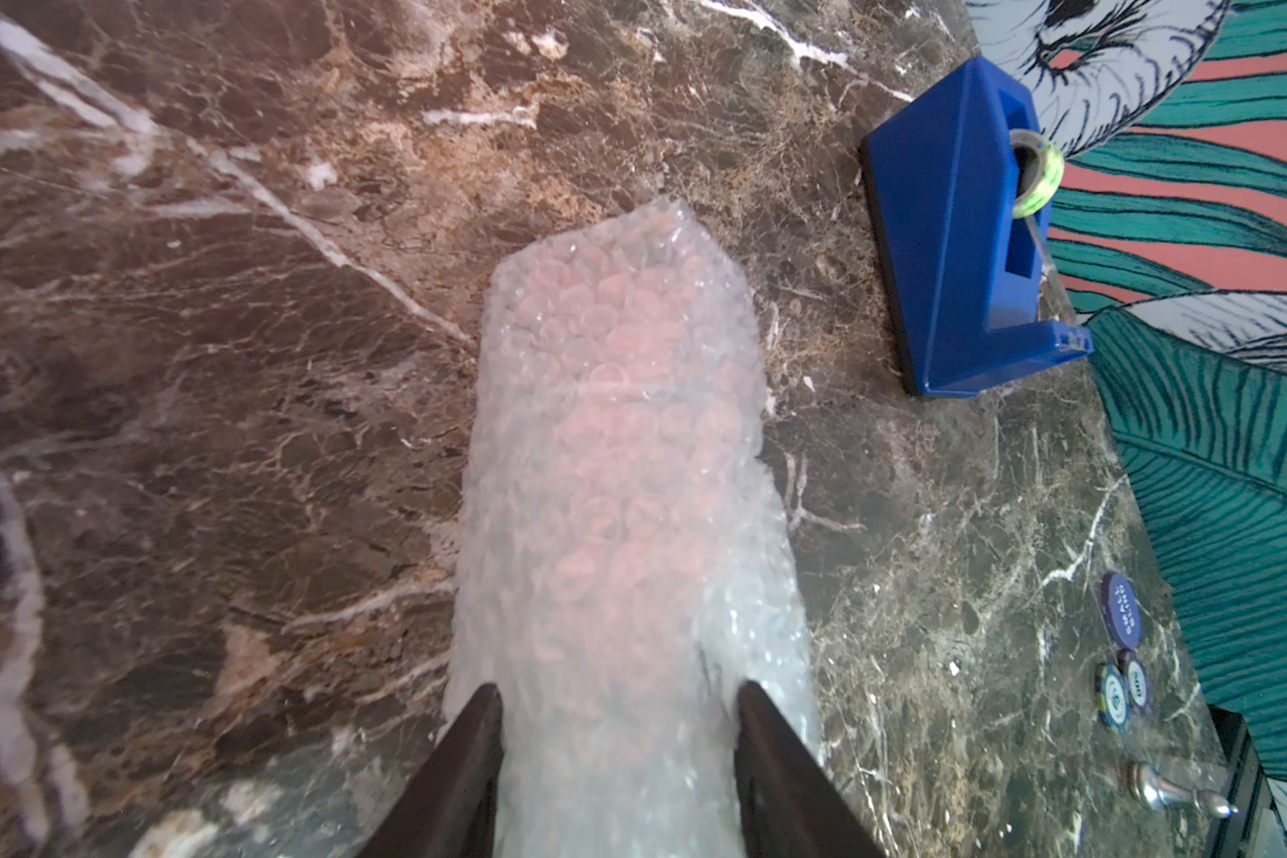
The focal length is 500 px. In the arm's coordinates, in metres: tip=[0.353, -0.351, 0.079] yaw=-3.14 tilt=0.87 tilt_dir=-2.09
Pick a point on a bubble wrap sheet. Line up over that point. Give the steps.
Bubble wrap sheet: pixel (620, 789)
Spot straight below the gripper: (616, 708)
Gap right in the image ~ -0.006 m
Gap up in the image ~ -0.008 m
Image right, in the arm's axes = (cos(yaw), sin(yaw)) = (cos(-3.14), sin(-3.14)) = (-1.000, -0.002)
Image up, in the arm's axes = (-sin(yaw), cos(yaw)) = (0.002, -1.000)
Move = gap right * image right + gap up * image up = -0.006 * (-1.000, -0.002) + (-0.008) * (0.002, -1.000) = (0.006, 0.008) m
Target = tip + move = (0.353, -0.351) + (0.006, 0.008) = (0.359, -0.343) m
Distance to move = sqrt(0.006**2 + 0.008**2) = 0.010 m
Lined up already (within 0.02 m)? 0.010 < 0.02, so yes
